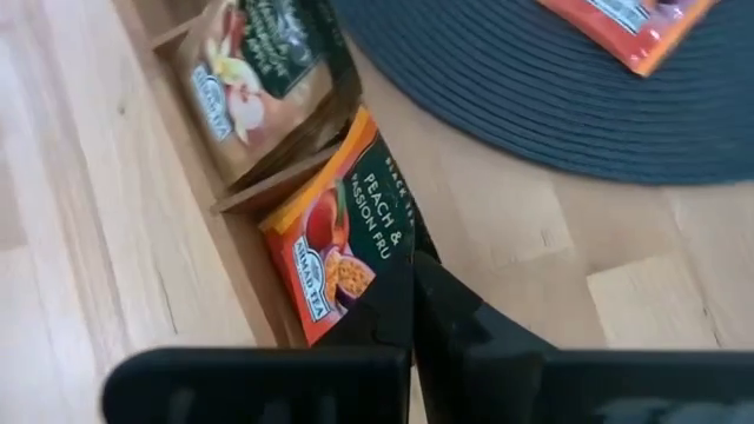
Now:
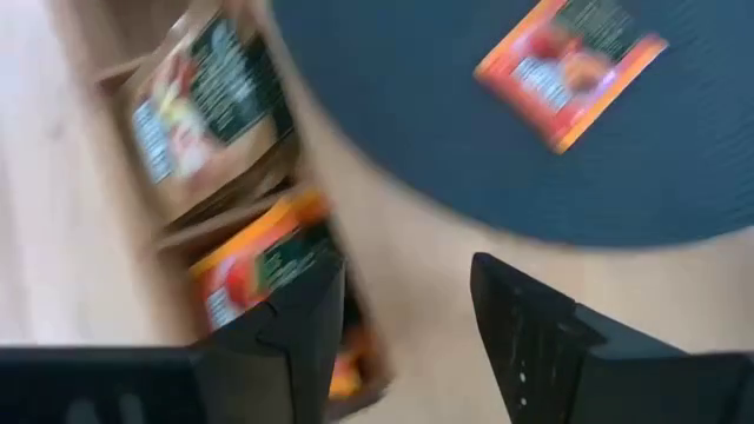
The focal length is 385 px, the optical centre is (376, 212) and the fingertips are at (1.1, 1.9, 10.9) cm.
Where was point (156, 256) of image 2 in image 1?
[222, 217]
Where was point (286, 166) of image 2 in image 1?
[346, 111]
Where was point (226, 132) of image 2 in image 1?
[281, 82]
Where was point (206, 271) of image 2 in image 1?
[282, 222]
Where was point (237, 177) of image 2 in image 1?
[297, 128]
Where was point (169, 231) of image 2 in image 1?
[232, 192]
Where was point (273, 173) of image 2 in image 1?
[332, 123]
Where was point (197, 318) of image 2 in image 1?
[277, 270]
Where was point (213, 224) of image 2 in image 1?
[277, 178]
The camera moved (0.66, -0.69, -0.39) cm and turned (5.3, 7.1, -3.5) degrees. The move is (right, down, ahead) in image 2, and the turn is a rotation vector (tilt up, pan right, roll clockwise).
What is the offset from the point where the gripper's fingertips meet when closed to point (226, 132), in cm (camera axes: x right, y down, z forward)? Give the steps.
Same point in image 1: (281, 82)
Lens distortion: small
Corrected for the turn = (281, 82) rotated by (-5.3, -7.1, 3.5) degrees = (239, 110)
Shift in y = 110 - 132 = -22 px
Pixels from centre = 110 - 212 = -102 px
Depth = (focal length * move down - pixels from centre * move ahead) / shift = (385 * (-0.69) - (-102) * (-0.39)) / (-22) = (-265.65 - 39.78) / (-22) = -305.43 / (-22) = 13.9 cm
Right of the camera = (x - centre x) * depth / focal length = (226 - 376) * 13.9 / 385 = -5.4 cm
Down from the camera = (y - centre y) * depth / focal length = (132 - 212) * 13.9 / 385 = -2.9 cm
Offset = (right, down, depth) - fingertips = (-5.4, -2.9, 13.9) - (1.1, 1.9, 10.9) = (-6.5, -4.8, 3.0) cm
Between the fingers? no
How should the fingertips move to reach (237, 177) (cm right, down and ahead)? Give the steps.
Same point in image 1: (297, 128)
Lens distortion: small
Corrected for the turn = (297, 128) rotated by (-5.3, -7.1, 3.5) degrees = (252, 156)
Shift in y = 156 - 177 = -21 px
Pixels from centre = 156 - 212 = -56 px
Depth = (focal length * move down - pixels from centre * move ahead) / shift = (385 * (-0.69) - (-56) * (-0.39)) / (-21) = (-265.65 - 21.84) / (-21) = -287.49 / (-21) = 13.7 cm
Right of the camera = (x - centre x) * depth / focal length = (237 - 376) * 13.7 / 385 = -4.9 cm
Down from the camera = (y - centre y) * depth / focal length = (177 - 212) * 13.7 / 385 = -1.2 cm
Offset = (right, down, depth) - fingertips = (-4.9, -1.2, 13.7) - (1.1, 1.9, 10.9) = (-6.0, -3.1, 2.8) cm
Between the fingers? no
